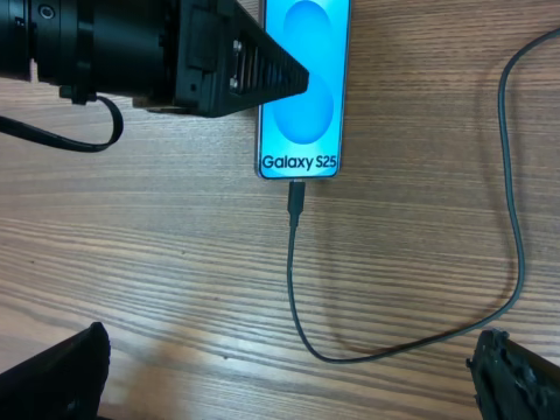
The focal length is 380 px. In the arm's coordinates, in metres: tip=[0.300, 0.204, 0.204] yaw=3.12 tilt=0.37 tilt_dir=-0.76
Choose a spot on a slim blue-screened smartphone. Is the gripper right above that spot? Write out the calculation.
Slim blue-screened smartphone: at (307, 23)
Going straight down, the gripper lands at: (368, 205)
Error right in the image ≈ -0.042 m
Error up in the image ≈ 0.127 m
Image right, in the arm's axes = (cos(yaw), sin(yaw)) = (cos(3.12), sin(3.12)) = (-1.000, 0.022)
Image up, in the arm's axes = (-sin(yaw), cos(yaw)) = (-0.022, -1.000)
Move = error right × image right + error up × image up = -0.042 × (-1.000, 0.022) + 0.127 × (-0.022, -1.000) = (0.039, -0.128) m
Goal = tip + move = (0.300, 0.204) + (0.039, -0.128) = (0.339, 0.076) m
Length of the move = √(0.039² + (-0.128)²) = 0.134 m
Lined up (within 0.02 m)? 0.134 ≥ 0.02, so no
